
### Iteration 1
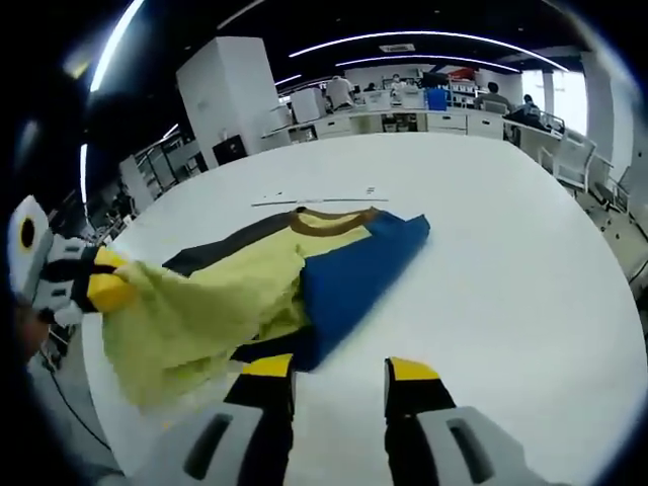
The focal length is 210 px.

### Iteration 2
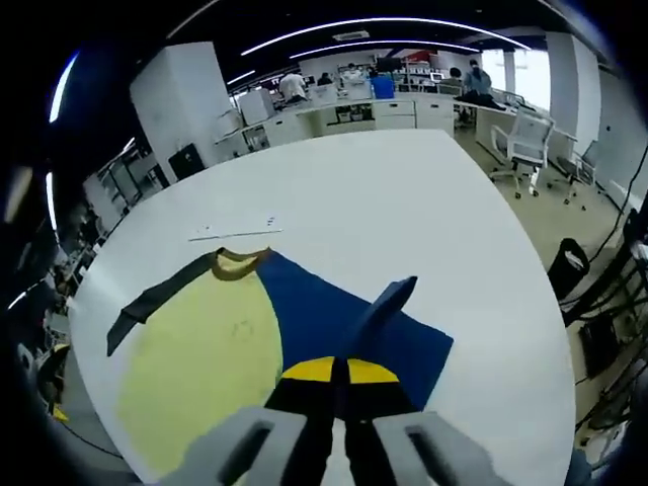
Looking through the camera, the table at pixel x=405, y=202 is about 37.2 centimetres away.
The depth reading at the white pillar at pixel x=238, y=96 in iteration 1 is 189.1 centimetres.
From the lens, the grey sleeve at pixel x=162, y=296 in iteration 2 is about 32.8 centimetres away.

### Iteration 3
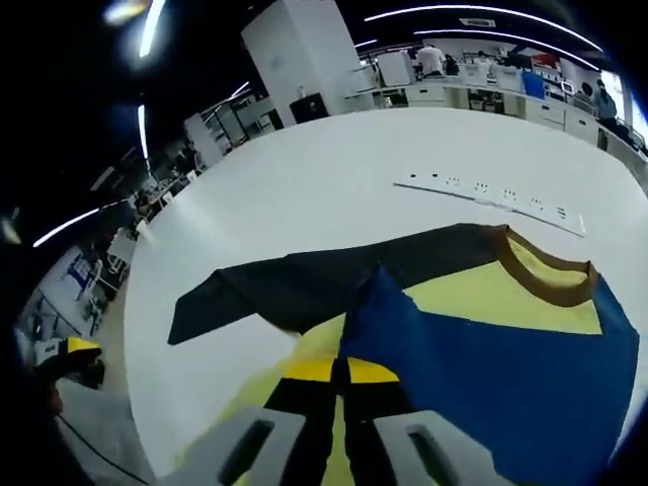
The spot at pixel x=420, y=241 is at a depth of 19.6 centimetres.
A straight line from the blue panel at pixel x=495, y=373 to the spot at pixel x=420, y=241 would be 13.9 centimetres long.
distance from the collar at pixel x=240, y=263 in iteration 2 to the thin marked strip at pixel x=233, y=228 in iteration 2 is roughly 14.2 centimetres
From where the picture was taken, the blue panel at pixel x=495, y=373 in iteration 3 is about 9.7 centimetres away.

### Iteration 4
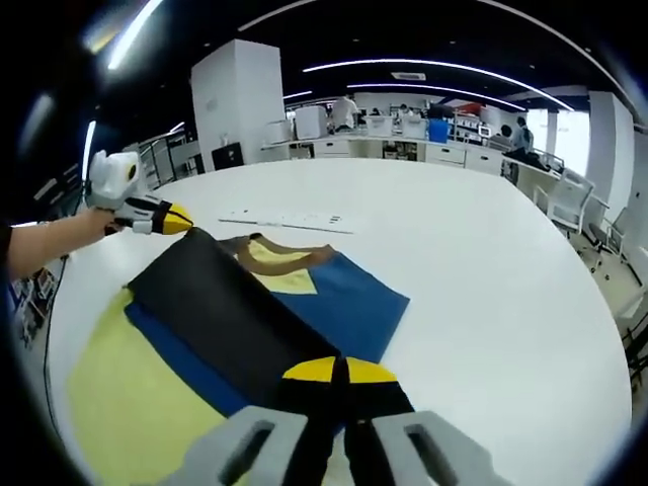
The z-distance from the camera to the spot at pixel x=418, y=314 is 17.5 centimetres.
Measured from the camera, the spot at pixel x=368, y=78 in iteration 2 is 152.3 centimetres away.
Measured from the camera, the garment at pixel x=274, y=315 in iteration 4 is 16.6 centimetres away.
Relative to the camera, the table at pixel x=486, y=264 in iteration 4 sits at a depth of 21.8 centimetres.
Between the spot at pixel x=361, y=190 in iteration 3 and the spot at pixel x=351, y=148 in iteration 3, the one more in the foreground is the spot at pixel x=361, y=190 in iteration 3.
